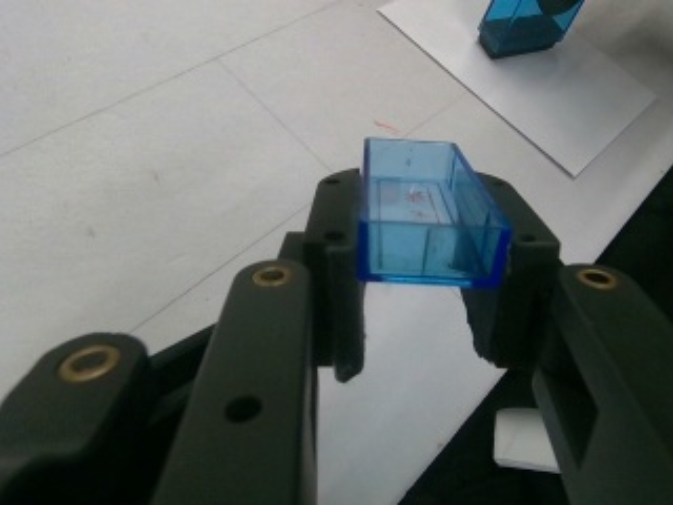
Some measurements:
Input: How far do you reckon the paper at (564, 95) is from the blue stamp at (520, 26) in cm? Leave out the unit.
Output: 4.8
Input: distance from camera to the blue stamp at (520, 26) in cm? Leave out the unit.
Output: 24.2
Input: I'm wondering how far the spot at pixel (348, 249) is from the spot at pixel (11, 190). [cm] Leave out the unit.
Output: 16.6
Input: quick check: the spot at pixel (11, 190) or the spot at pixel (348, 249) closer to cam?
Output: spot at pixel (348, 249)
